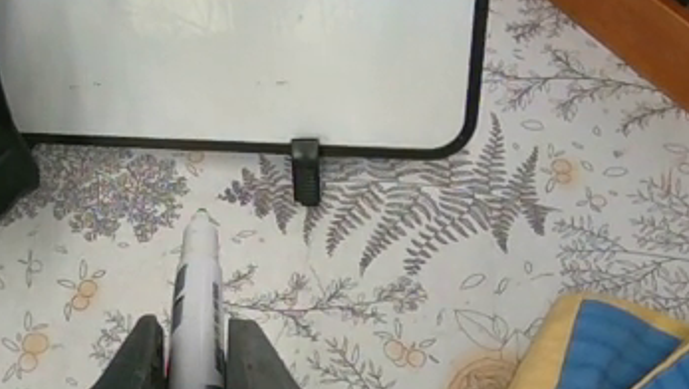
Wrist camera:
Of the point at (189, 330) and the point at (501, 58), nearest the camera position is the point at (189, 330).
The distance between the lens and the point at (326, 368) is 0.389 m.
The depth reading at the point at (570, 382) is 0.366 m.
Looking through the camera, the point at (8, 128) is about 0.376 m away.
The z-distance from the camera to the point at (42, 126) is 0.420 m.
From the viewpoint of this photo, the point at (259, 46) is 0.392 m away.
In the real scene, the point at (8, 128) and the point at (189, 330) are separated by 0.272 m, point to point.
